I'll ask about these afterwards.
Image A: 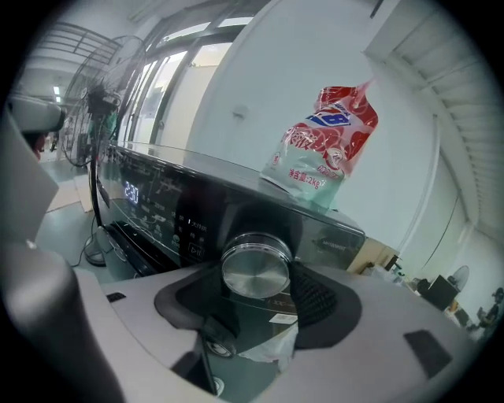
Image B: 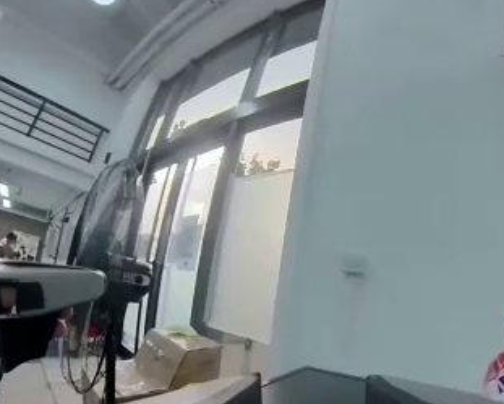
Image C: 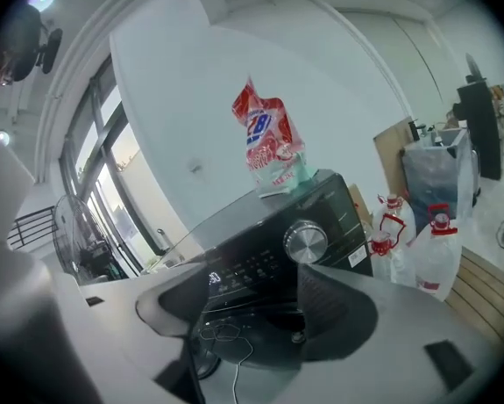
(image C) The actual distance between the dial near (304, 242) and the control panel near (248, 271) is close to 0.105 m.
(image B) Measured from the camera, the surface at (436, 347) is 0.617 m away.
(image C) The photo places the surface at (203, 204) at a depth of 1.030 m.
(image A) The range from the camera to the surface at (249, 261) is 0.087 m.
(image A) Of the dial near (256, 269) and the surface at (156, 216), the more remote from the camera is the surface at (156, 216).
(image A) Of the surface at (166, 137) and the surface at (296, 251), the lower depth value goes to the surface at (296, 251).
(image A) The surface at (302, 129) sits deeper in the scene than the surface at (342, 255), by 0.061 m.
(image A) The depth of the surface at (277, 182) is 0.188 m.
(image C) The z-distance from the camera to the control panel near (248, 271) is 0.211 m.
